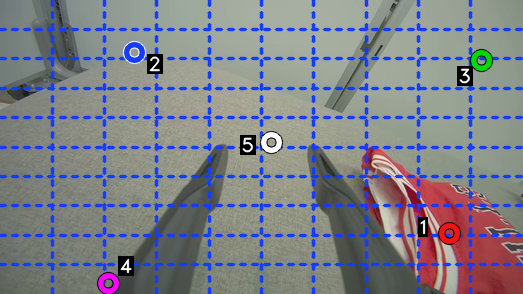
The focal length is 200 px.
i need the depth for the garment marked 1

197 millimetres

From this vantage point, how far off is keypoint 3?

590 millimetres

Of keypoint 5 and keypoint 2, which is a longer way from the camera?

keypoint 2

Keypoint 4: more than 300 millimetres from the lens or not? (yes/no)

no

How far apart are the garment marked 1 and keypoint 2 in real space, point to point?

924 millimetres

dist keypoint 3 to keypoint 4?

985 millimetres

